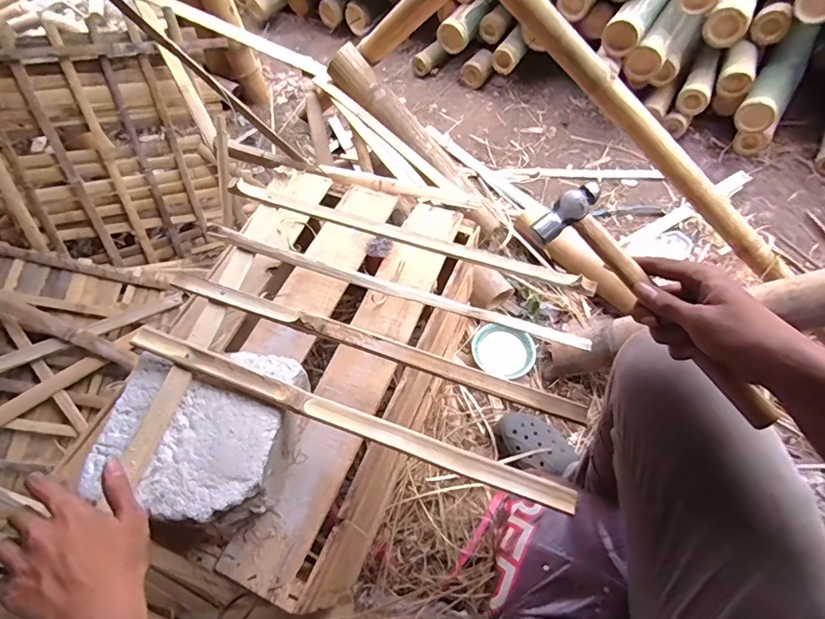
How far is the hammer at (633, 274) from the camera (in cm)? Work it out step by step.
Opposite edges: (571, 189), (759, 429)
Real span parallel to the image plane ≈ 27.4 cm
Span in pixels = √((759 - 571)² + (429 - 189)²) = 305 px
Focal length ≈ 460 px
Distance = focal length · real span / span in pixels = 460 · 27.4 / 305 = 41.3 cm
